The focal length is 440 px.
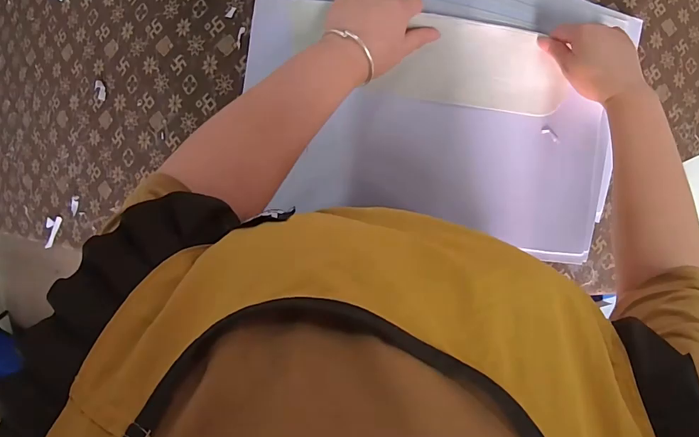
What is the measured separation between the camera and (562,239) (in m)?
0.47

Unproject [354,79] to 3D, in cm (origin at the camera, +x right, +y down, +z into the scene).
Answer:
(0.1, -12.6, 38.6)

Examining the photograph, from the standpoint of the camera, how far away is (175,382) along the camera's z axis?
17.4cm

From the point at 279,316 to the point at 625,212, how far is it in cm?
31.3

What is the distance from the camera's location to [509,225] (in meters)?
0.48

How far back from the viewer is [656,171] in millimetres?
316

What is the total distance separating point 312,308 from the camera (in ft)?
0.68

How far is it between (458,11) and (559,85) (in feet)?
0.47

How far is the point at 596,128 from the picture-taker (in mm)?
449

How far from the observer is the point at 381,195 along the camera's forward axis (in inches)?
19.73

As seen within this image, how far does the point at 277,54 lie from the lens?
0.45 metres

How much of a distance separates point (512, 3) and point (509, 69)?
8.2 centimetres

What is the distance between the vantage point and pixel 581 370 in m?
0.20

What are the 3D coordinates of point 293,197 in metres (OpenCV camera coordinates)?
(-0.070, -0.025, 0.540)

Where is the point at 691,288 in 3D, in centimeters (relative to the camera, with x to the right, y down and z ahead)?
(26.5, 6.3, 26.6)
